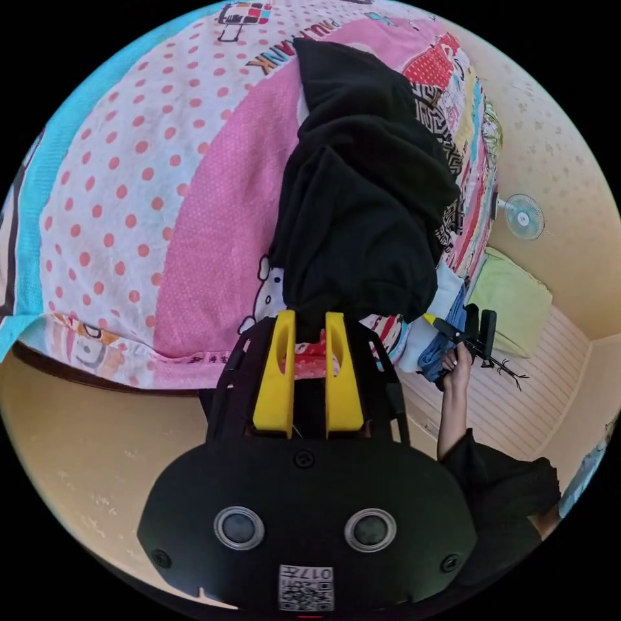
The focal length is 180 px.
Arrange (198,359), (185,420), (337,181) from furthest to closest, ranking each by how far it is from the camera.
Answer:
(185,420)
(198,359)
(337,181)

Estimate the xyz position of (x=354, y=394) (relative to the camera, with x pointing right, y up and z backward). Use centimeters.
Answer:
(1.8, -3.3, -7.2)

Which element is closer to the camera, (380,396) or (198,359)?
(380,396)

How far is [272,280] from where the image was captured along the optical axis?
13.4 centimetres

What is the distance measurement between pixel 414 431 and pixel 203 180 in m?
1.837

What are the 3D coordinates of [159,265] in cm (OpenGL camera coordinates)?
(-8.7, 2.9, -7.9)

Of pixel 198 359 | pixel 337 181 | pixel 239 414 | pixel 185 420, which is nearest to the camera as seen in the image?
pixel 239 414

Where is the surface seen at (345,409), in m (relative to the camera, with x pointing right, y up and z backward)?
(0.013, -0.037, -0.067)

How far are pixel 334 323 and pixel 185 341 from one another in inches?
4.05

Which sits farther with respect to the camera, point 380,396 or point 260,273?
point 260,273

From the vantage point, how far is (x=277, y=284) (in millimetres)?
139

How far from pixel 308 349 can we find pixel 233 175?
6.53 inches

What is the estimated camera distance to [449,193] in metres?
0.179

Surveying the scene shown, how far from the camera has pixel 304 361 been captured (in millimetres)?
196

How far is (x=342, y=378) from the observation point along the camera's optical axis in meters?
0.079

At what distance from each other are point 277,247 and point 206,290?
0.179 feet

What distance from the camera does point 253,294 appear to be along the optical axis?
128 millimetres

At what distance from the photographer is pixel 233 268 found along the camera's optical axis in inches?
4.36

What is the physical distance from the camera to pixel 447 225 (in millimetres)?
251

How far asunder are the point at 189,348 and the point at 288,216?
0.371 feet

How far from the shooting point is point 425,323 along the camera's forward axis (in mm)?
404

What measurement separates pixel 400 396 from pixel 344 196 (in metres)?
0.118

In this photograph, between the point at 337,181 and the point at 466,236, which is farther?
the point at 466,236
